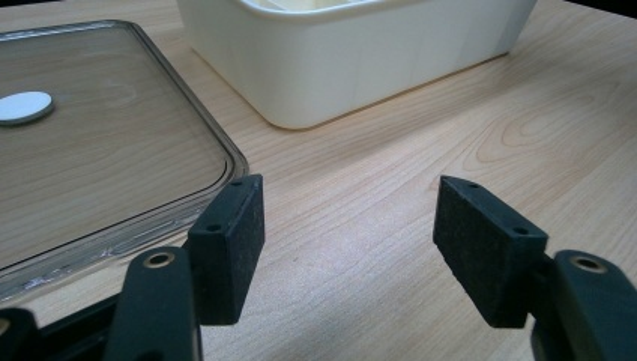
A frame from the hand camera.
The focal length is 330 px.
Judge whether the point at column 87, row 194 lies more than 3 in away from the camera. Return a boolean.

True

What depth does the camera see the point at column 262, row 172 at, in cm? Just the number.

19.0

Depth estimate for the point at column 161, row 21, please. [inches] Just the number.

13.8

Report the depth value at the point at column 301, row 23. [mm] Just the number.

165

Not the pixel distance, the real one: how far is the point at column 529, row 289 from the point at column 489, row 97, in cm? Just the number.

23.3

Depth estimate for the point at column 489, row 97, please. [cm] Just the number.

26.4

